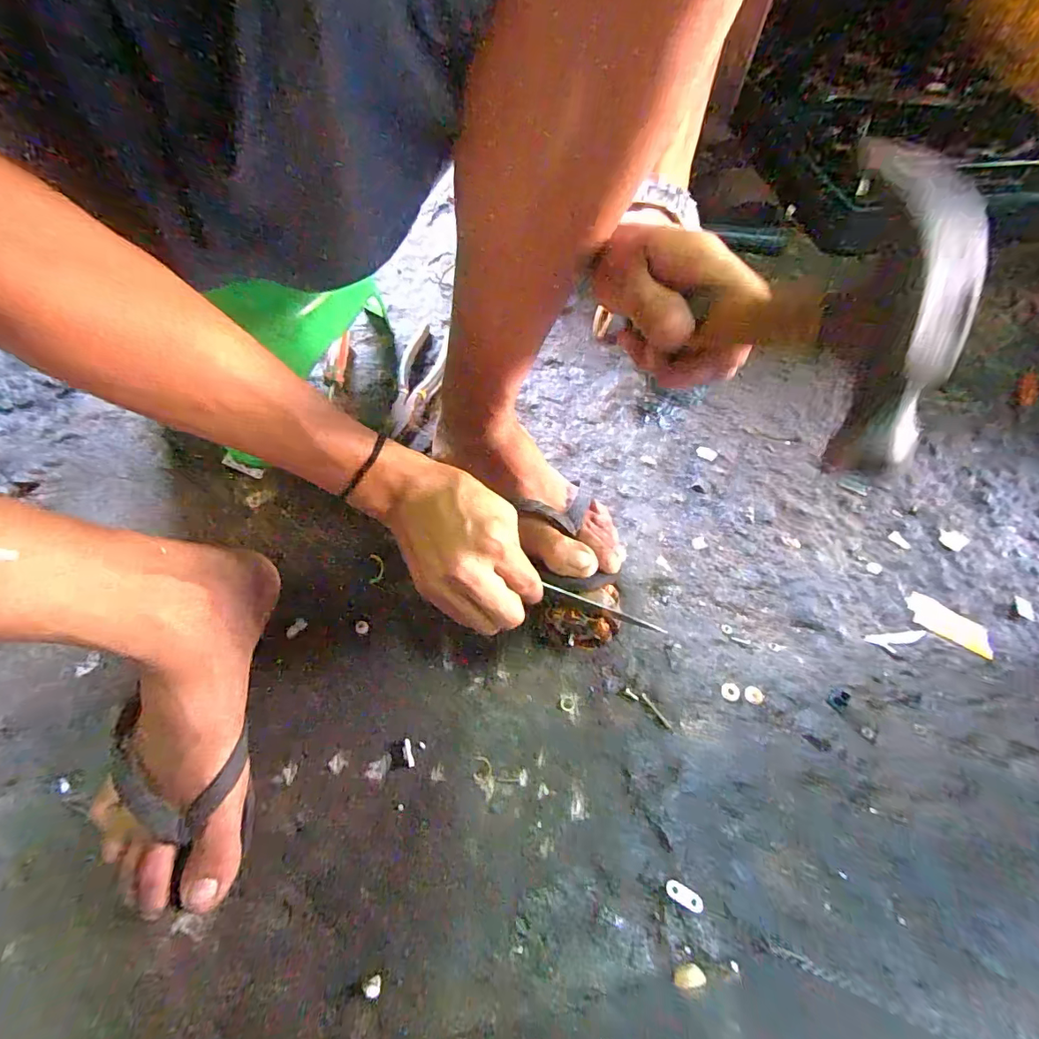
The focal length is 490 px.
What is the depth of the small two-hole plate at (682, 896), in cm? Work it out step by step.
Endpoints: (665, 884), (703, 909)
Real size: about 3.2 cm
Size in pixels = sqrt((703 - 665)^2 + (909 - 884)^2) = 45 px
Distance from the camera = focal length * real size / size in pixels = 490 * 3.2 / 45 = 34.8 cm
